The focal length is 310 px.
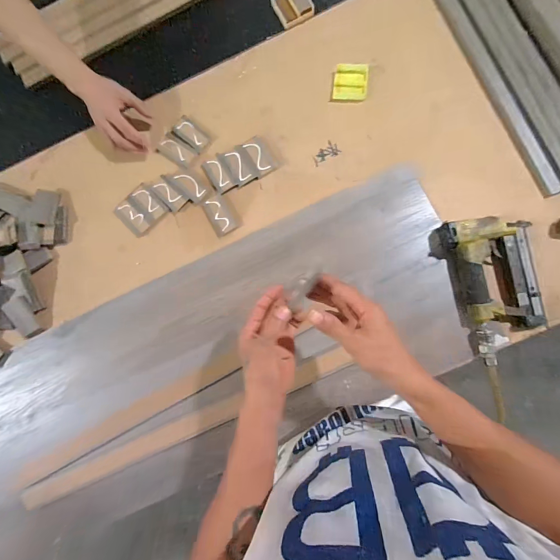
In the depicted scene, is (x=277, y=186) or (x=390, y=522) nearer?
(x=390, y=522)

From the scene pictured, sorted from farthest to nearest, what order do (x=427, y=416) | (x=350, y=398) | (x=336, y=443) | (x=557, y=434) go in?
(x=557, y=434) > (x=350, y=398) > (x=336, y=443) > (x=427, y=416)

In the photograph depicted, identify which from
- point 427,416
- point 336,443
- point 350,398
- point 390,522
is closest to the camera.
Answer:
point 390,522

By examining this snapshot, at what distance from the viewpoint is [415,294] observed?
21.51 inches

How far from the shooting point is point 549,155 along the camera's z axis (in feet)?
1.787

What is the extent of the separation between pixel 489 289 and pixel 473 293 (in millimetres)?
45

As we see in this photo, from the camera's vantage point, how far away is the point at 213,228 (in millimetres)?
597

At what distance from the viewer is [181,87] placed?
0.631 m

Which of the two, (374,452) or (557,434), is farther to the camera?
(557,434)

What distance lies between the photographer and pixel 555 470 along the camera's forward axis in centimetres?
29.7

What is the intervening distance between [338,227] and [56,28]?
709mm

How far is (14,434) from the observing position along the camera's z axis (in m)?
0.590

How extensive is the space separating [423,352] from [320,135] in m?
0.452

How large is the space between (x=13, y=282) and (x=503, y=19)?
106.1 centimetres

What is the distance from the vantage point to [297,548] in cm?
24.5

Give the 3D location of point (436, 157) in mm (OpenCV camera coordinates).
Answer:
(310, -242, 604)

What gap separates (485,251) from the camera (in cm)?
52.3

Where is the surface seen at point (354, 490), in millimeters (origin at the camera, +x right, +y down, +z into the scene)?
(72, 204, 296)

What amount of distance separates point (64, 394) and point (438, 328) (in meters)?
0.708

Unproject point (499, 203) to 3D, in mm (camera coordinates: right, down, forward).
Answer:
(410, -144, 572)

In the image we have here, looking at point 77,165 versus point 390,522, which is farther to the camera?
point 77,165

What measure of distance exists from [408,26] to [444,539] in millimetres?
812

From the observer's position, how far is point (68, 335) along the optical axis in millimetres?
602
